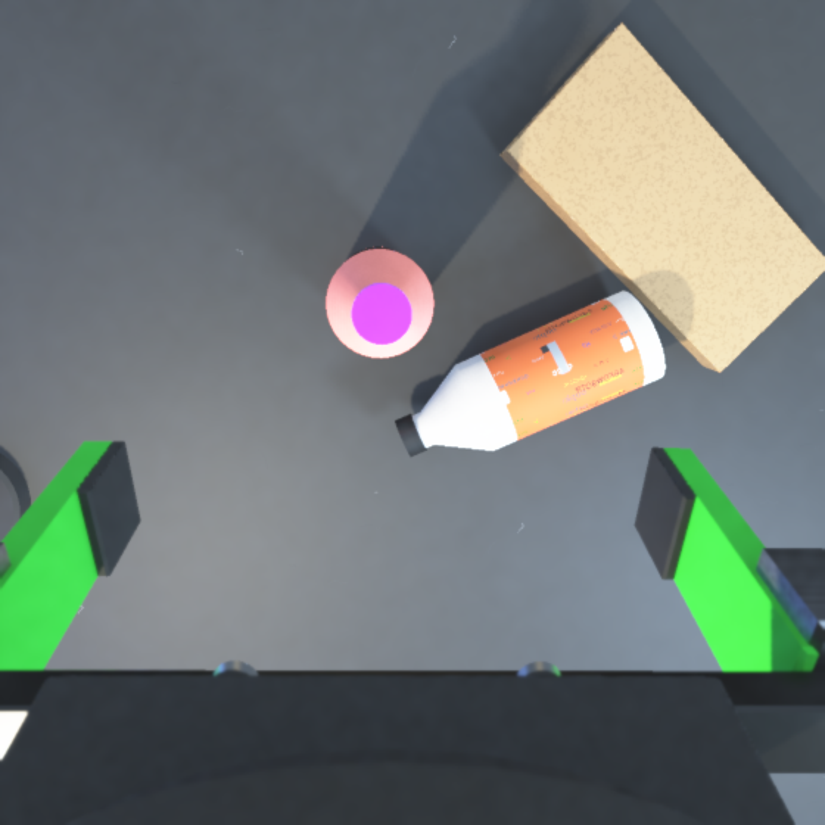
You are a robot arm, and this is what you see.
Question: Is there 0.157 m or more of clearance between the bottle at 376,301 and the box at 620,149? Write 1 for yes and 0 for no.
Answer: 0

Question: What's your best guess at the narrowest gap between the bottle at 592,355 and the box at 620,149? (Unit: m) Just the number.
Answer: 0.010

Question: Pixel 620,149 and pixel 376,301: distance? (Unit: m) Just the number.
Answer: 0.245

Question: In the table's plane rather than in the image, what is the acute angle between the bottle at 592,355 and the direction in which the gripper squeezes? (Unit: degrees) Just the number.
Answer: 25

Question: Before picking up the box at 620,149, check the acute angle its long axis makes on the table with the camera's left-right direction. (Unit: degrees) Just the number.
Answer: 43

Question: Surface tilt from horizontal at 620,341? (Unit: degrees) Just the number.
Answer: 19

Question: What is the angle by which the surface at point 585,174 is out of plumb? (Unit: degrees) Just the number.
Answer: 90

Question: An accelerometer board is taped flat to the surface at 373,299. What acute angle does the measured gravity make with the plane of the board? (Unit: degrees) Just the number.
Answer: 90

